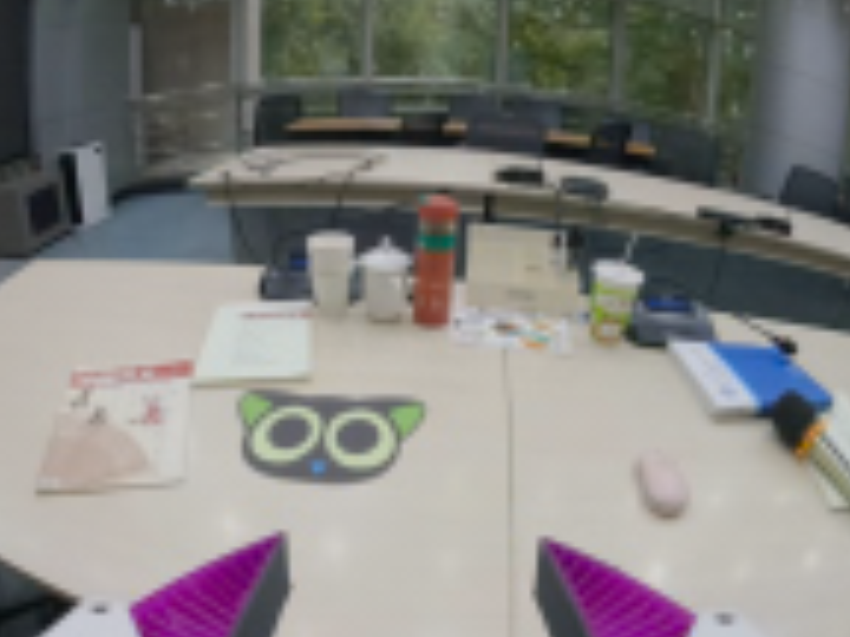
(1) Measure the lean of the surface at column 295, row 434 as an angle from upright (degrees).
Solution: 89 deg
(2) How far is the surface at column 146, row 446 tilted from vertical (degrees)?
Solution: 90 deg
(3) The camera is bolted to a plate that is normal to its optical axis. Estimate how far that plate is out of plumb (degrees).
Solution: 27 deg
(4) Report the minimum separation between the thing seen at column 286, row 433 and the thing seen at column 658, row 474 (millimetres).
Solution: 283 millimeters
